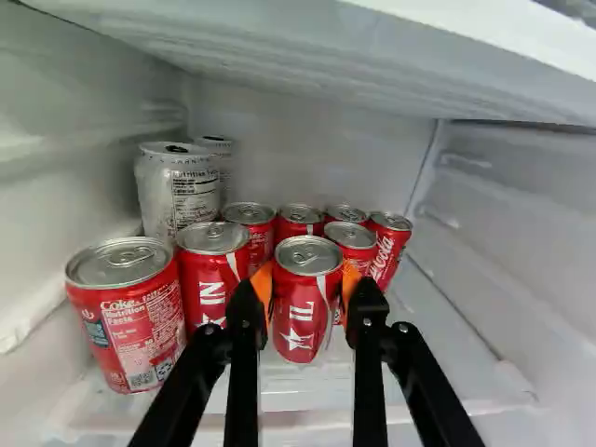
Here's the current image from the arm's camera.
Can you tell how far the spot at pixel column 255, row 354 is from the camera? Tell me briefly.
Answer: Along the camera's viewing axis, the spot at pixel column 255, row 354 is 111 mm out.
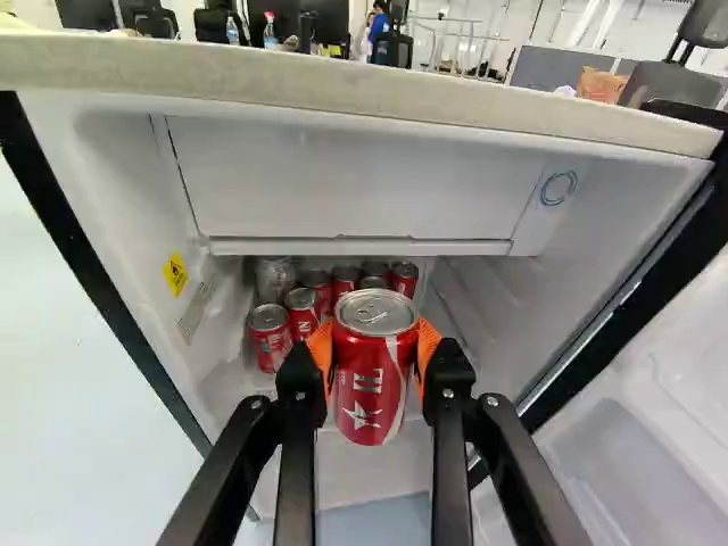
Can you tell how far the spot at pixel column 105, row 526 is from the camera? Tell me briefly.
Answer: Along the camera's viewing axis, the spot at pixel column 105, row 526 is 532 mm out.
